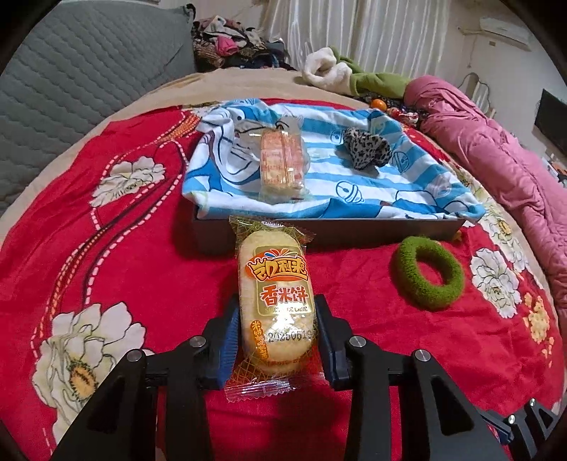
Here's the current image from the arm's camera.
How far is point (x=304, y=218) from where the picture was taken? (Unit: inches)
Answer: 6.3 in
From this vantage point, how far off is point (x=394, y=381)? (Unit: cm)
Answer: 6.3 cm
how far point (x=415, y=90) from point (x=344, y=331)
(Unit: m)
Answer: 0.917 m
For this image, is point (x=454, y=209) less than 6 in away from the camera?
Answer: no
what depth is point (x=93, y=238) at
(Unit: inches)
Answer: 5.7 in
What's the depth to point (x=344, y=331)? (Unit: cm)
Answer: 8.8 cm
